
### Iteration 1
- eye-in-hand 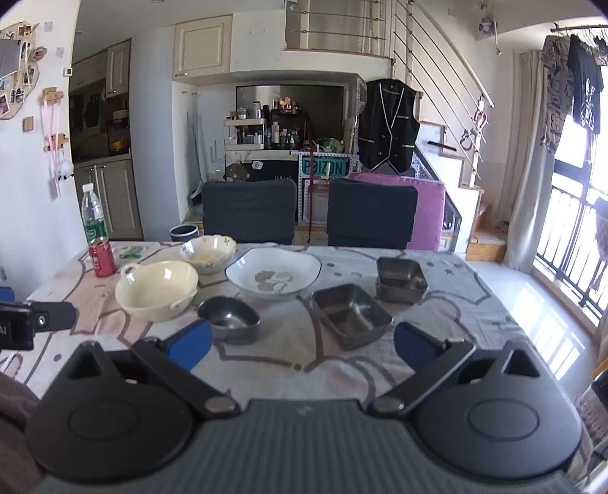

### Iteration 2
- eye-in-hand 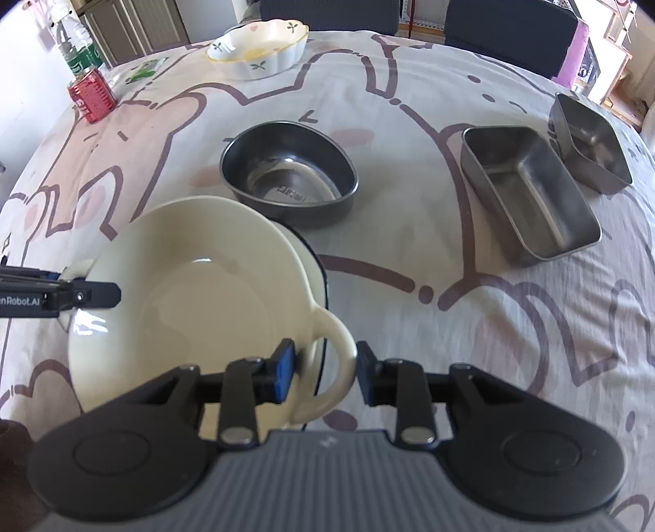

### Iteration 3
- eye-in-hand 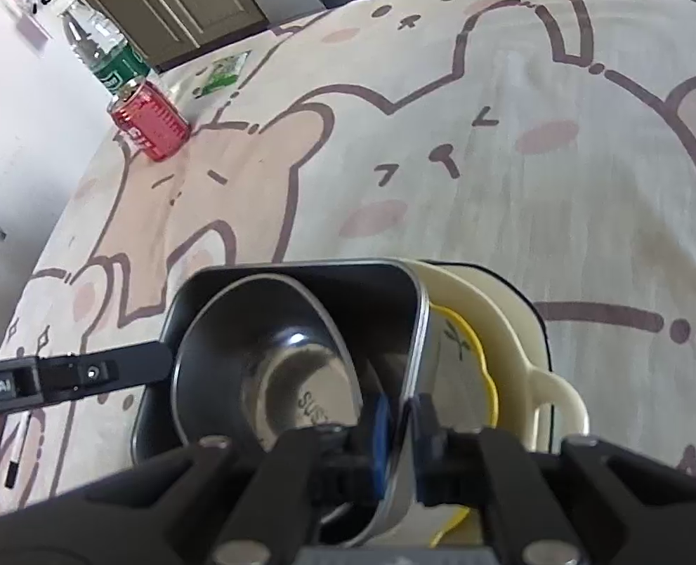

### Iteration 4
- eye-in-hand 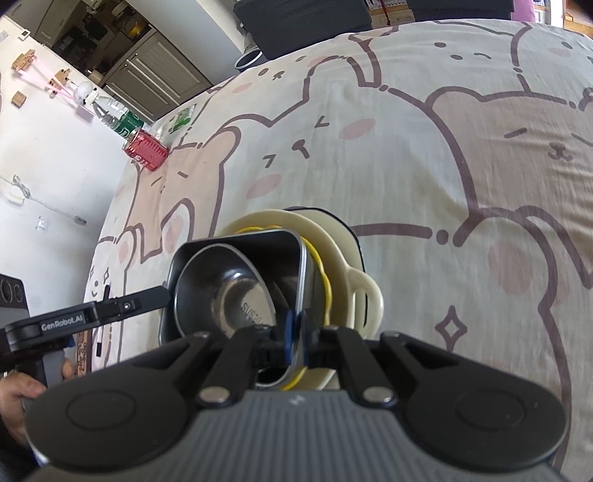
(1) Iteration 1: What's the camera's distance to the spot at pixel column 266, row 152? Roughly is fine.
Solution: 2.1 m
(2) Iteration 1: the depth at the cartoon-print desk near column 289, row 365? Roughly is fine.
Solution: 0.4 m
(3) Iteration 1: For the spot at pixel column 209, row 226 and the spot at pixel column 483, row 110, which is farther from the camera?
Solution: The spot at pixel column 483, row 110
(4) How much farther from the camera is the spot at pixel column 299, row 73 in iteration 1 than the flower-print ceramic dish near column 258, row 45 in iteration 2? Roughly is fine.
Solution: 1.5 m
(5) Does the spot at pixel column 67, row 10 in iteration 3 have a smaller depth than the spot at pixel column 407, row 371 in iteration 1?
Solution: No
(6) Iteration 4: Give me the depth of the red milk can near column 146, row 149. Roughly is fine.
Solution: 0.5 m
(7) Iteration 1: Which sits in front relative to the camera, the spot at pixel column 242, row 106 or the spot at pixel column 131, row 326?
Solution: The spot at pixel column 131, row 326
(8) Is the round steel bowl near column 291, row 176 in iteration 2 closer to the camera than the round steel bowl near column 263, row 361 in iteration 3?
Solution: No
